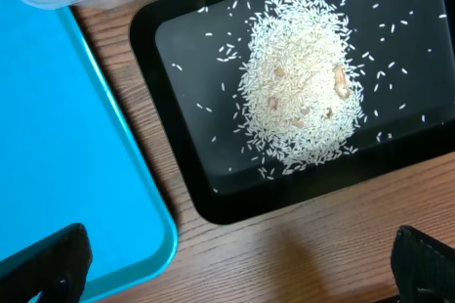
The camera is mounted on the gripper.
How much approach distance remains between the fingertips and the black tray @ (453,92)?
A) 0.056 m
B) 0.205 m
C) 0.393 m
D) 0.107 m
B
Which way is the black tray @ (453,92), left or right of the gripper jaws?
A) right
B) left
A
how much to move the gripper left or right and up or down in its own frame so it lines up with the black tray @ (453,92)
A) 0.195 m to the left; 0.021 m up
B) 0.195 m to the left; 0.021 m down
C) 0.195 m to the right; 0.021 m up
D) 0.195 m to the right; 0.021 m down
D
